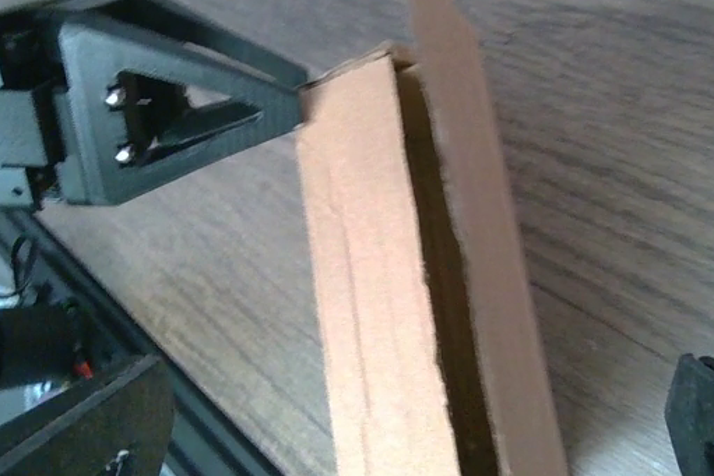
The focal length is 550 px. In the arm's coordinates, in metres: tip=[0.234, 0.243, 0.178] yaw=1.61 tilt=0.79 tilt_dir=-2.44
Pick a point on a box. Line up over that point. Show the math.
Box: pixel (446, 432)
Where the gripper would land: (622, 321)
Error right in the image: about -0.035 m
Error up in the image: about -0.030 m
Image right, in the arm's axes = (cos(yaw), sin(yaw)) = (cos(1.61), sin(1.61)) = (-0.039, 0.999)
Image up, in the arm's axes = (-sin(yaw), cos(yaw)) = (-0.999, -0.039)
Move = error right * image right + error up * image up = -0.035 * (-0.039, 0.999) + (-0.030) * (-0.999, -0.039) = (0.031, -0.034) m
Target = tip + move = (0.234, 0.243) + (0.031, -0.034) = (0.265, 0.209) m
Distance to move = sqrt(0.031^2 + (-0.034)^2) = 0.046 m
Already lined up (within 0.02 m)? 0.046 >= 0.02, so no
